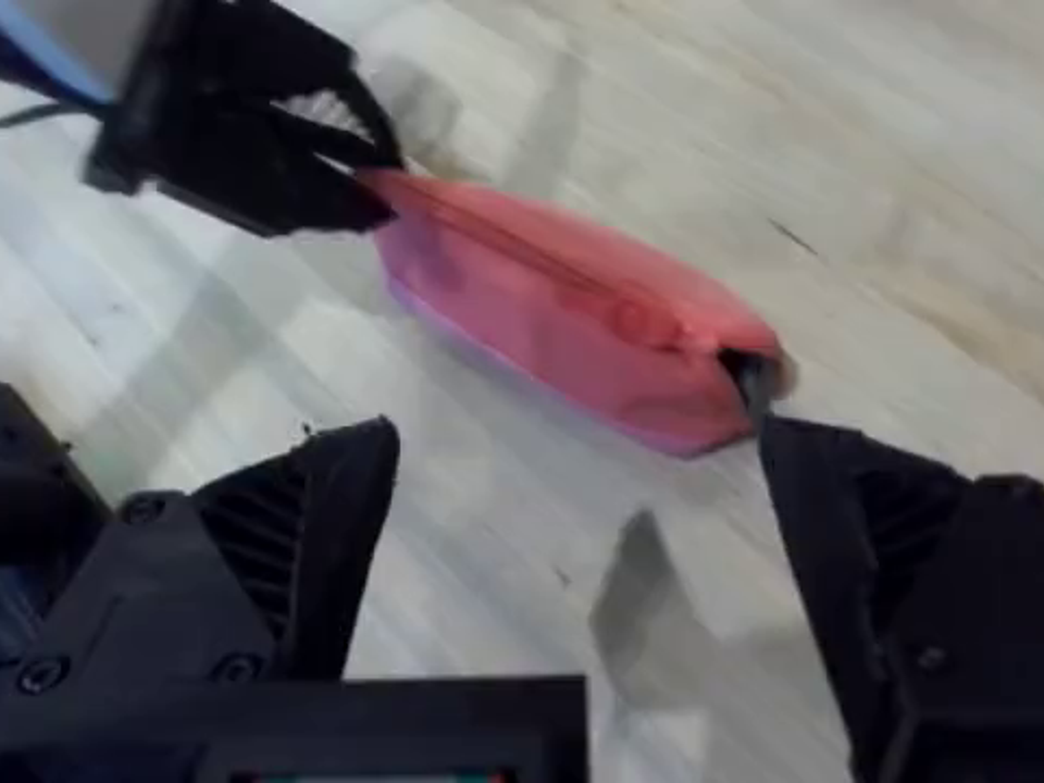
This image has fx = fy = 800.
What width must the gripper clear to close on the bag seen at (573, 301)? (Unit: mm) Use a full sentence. A grasp on the bag seen at (573, 301) requires a jaw opening of about 80 mm.
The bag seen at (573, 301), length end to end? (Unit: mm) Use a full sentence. Based on the photo, the length of the bag seen at (573, 301) is estimated at 196 mm.
